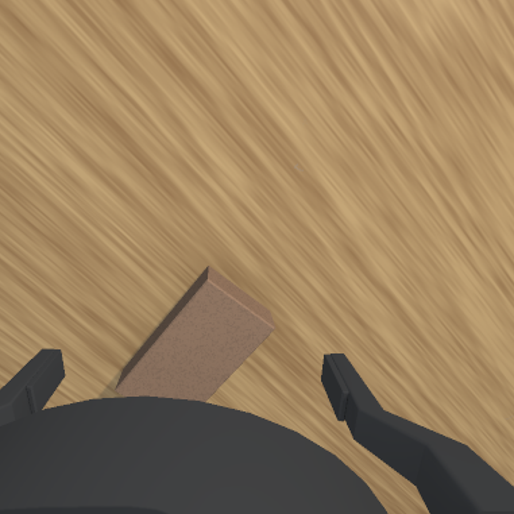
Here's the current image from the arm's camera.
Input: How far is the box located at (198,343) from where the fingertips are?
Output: About 6.1 cm straight-line.
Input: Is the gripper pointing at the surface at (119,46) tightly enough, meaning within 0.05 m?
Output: Nope
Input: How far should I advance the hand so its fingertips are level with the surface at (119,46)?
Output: Around 7.6 cm to go.
